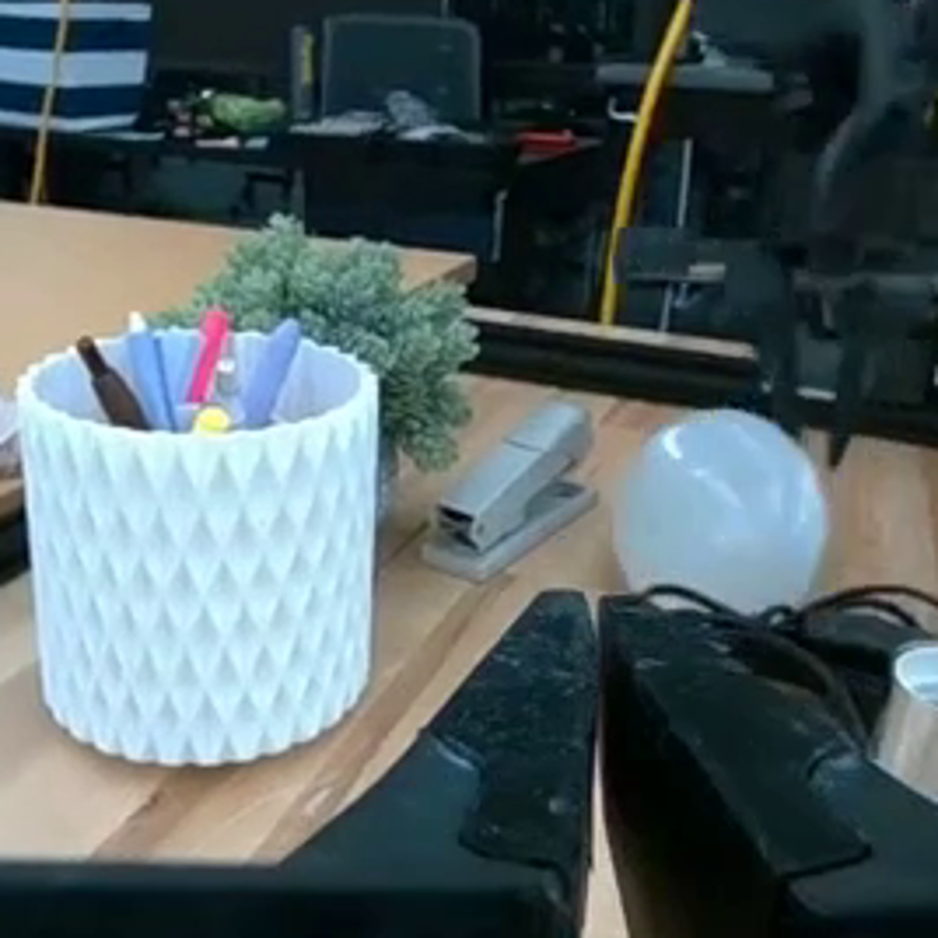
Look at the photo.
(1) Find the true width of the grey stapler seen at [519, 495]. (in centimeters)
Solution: 5.1 centimeters
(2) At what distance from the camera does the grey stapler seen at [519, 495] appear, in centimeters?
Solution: 53.6 centimeters
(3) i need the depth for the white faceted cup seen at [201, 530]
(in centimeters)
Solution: 33.8 centimeters
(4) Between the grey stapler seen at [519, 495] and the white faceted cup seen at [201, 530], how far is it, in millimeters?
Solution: 225 millimeters
